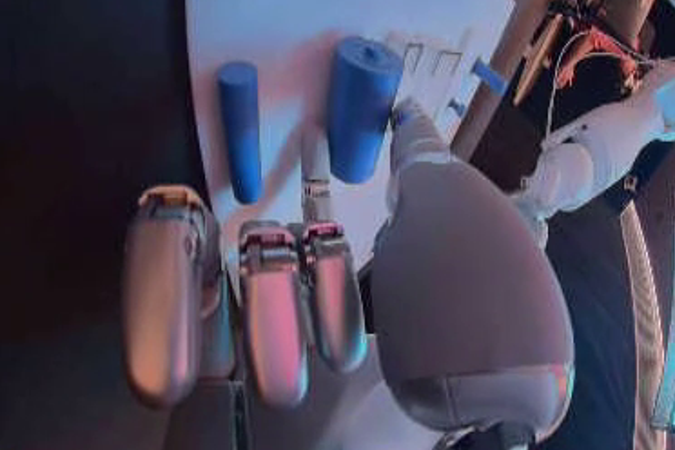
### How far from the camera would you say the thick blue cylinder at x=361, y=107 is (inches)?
4.4 in.

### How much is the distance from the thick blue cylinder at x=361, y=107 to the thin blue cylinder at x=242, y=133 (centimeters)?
5.5 cm.

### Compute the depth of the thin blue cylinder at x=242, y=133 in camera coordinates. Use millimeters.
80 mm.

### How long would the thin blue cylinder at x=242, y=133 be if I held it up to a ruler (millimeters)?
48 mm.

